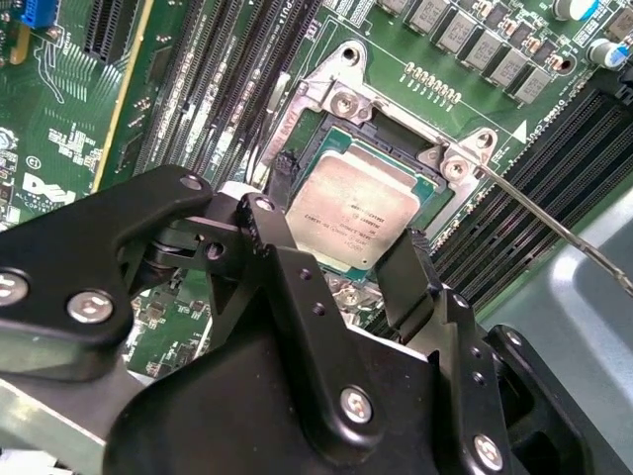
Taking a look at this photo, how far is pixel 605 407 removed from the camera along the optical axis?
12.8cm

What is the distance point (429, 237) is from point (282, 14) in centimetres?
9.8

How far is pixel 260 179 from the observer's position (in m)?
0.145

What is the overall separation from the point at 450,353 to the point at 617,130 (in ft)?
0.345

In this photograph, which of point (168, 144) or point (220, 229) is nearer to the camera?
point (220, 229)

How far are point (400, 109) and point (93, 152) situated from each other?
11.0 centimetres

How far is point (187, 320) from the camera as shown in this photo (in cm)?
18.8

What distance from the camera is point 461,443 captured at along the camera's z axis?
0.066 meters

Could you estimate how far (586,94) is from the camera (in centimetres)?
12.7

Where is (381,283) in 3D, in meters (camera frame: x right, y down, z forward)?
(0.025, 0.018, 0.149)

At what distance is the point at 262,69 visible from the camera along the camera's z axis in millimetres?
124

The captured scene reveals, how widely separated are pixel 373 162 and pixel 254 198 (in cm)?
4.6

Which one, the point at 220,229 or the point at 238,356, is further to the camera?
the point at 220,229

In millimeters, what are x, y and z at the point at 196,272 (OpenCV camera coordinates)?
(-52, 16, 172)

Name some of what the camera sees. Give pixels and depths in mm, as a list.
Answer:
- thin locking lever [554,223]: 106 mm
- cpu [356,208]: 144 mm

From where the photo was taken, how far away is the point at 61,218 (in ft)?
0.237

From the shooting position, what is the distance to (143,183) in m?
0.094

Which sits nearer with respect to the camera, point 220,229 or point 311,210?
point 220,229
